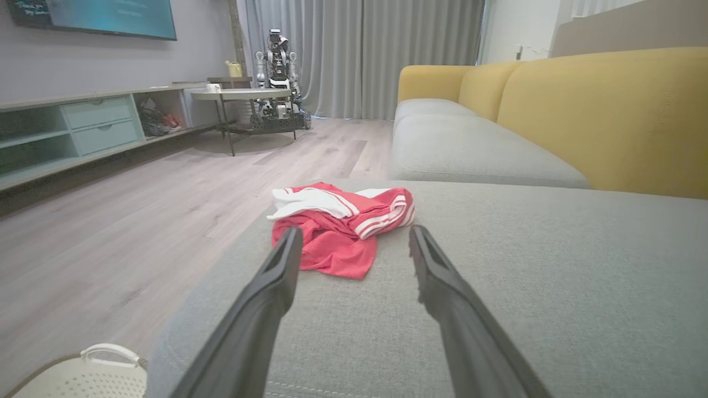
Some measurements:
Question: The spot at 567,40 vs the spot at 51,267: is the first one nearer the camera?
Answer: nope

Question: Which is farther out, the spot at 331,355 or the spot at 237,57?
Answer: the spot at 237,57

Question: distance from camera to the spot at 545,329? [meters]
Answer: 0.25 meters

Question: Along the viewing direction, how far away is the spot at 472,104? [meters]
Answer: 2.13 meters

